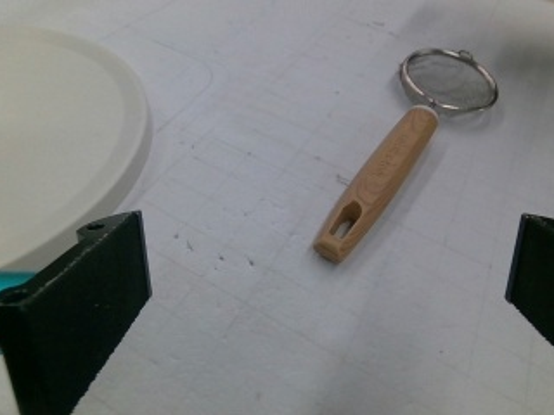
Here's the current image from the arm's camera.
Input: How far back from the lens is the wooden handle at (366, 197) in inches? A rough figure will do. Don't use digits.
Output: seven inches
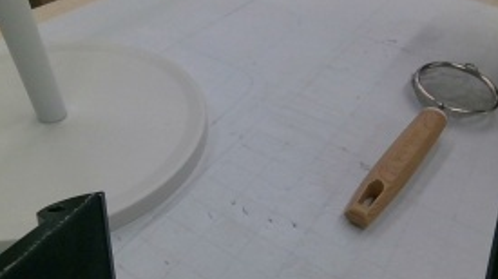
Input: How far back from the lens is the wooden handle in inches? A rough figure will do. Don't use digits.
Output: ten inches
